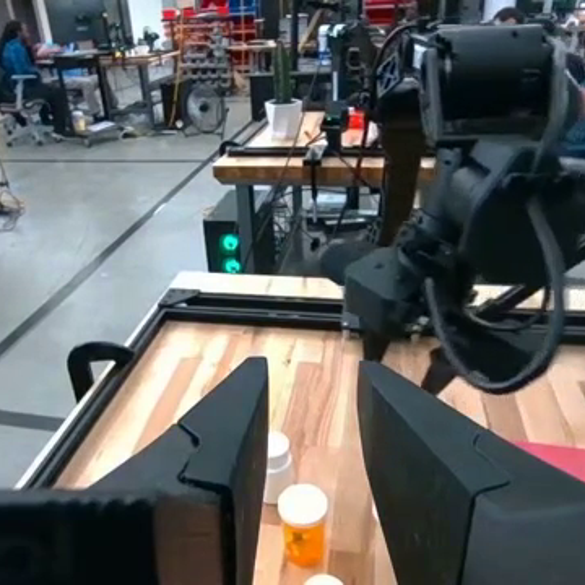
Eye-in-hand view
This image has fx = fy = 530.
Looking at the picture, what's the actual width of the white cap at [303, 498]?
About 45mm.
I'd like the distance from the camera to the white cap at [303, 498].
About 489mm.
